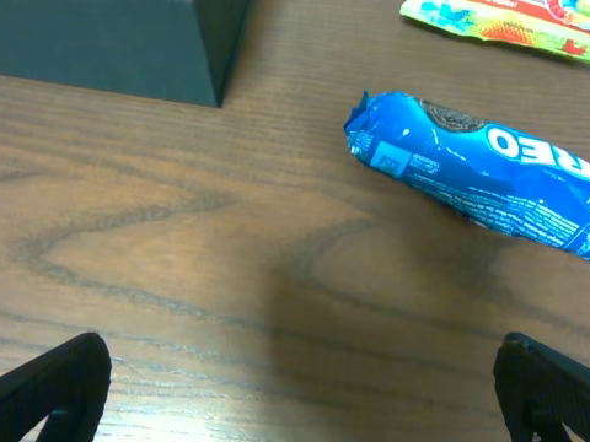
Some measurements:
Q: Estimate depth: the spot at pixel (138, 388). Report lengths in inches. Roughly is fine. Tell me briefly.
A: Around 7 inches.
Q: Estimate depth: the spot at pixel (261, 302). Report lengths in inches. Roughly is fine. Tell me briefly.
A: Around 8 inches.
Q: Estimate depth: the spot at pixel (450, 416). Report lengths in inches. Roughly is fine. Tell me briefly.
A: Around 7 inches.
Q: Estimate depth: the spot at pixel (487, 308). Report lengths in inches. Roughly is fine. Tell me briefly.
A: Around 8 inches.
